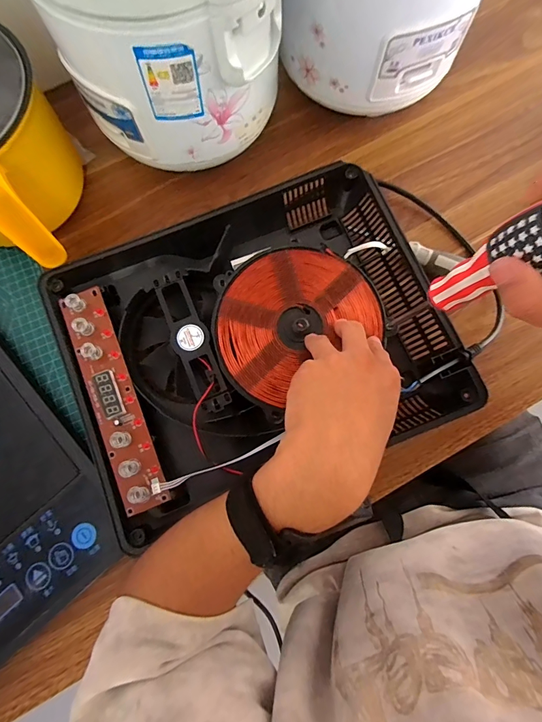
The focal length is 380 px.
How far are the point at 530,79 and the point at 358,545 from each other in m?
0.61

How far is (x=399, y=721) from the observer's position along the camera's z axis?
21.4 centimetres

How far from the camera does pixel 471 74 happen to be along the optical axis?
459 mm

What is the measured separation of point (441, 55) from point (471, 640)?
50.9 cm

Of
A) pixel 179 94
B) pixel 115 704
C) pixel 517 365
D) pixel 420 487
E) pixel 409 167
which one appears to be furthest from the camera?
pixel 420 487

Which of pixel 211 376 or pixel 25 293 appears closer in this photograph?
pixel 211 376

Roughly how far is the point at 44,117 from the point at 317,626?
532 mm

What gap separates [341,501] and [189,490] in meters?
0.19

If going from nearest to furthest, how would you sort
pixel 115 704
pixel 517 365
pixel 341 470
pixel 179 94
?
1. pixel 341 470
2. pixel 115 704
3. pixel 179 94
4. pixel 517 365

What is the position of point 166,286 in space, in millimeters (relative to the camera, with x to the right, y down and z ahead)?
(-102, -72, 365)

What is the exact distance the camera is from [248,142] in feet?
1.32

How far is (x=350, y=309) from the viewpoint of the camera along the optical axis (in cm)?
35.2

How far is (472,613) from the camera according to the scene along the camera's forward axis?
0.28 metres

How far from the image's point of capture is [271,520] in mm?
215

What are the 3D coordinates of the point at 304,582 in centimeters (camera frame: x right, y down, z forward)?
(4.2, 27.9, 47.3)

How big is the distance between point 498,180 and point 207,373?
396 millimetres

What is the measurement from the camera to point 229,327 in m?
0.35

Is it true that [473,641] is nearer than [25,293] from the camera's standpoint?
Yes

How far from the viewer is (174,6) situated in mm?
260

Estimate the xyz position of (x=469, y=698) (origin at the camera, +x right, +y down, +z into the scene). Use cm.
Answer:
(10.6, 18.1, 20.1)

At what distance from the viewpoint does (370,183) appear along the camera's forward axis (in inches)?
14.71

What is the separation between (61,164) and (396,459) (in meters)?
0.46

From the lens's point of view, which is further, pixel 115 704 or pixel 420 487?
pixel 420 487
